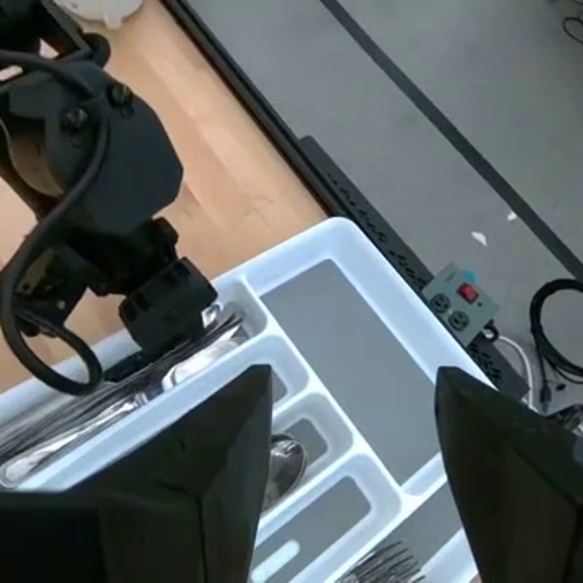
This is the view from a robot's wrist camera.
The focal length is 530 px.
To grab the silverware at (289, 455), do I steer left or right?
Left.

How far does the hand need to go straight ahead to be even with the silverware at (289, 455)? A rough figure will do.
9 in.

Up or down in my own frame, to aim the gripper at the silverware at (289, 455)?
Down.

